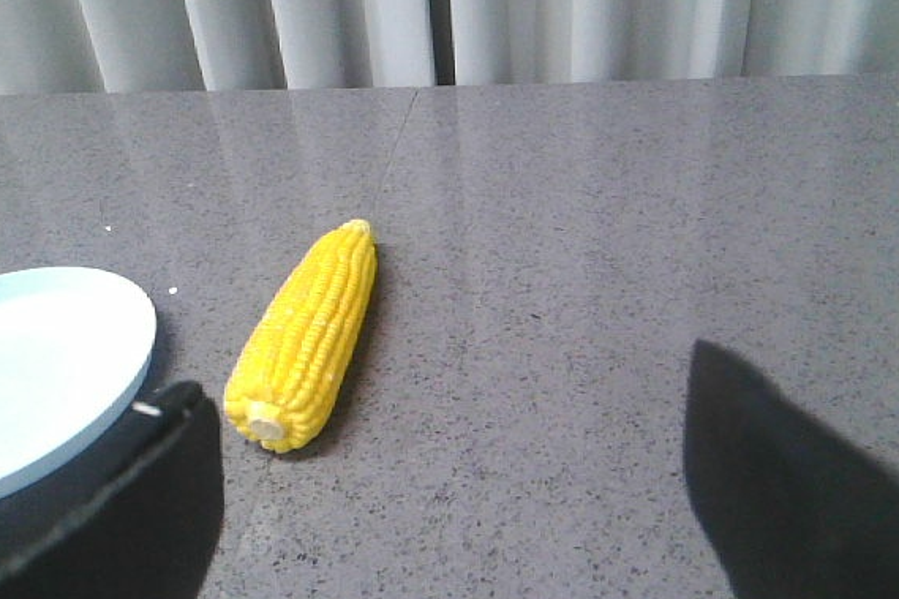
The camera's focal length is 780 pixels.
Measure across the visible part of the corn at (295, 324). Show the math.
True span ~ 4.9 cm
Endpoints: (265, 311), (351, 350)
Apparent span = sqrt((351 - 265)**2 + (350 - 311)**2) = 94 px
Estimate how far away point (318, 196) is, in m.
0.60
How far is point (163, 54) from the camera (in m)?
0.81
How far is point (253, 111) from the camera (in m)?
0.75
